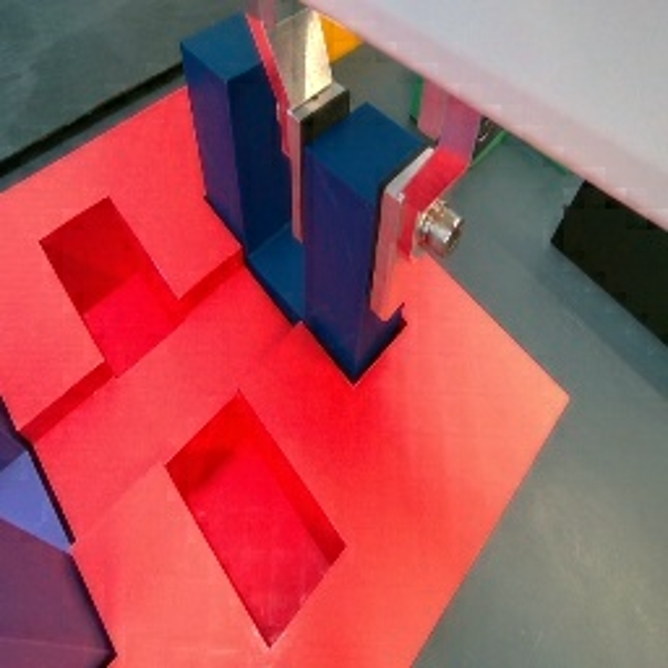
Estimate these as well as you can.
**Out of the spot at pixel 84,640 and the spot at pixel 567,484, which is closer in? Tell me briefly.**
That would be the spot at pixel 84,640.

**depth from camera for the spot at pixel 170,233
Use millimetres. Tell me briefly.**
189 mm.

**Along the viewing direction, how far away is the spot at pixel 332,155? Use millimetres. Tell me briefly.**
Maybe 128 mm.

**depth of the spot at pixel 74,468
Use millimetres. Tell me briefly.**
Close to 152 mm.

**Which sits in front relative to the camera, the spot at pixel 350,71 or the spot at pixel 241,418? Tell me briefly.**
The spot at pixel 241,418 is closer.

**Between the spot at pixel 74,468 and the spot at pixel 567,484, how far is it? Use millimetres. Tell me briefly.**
The distance is about 224 mm.

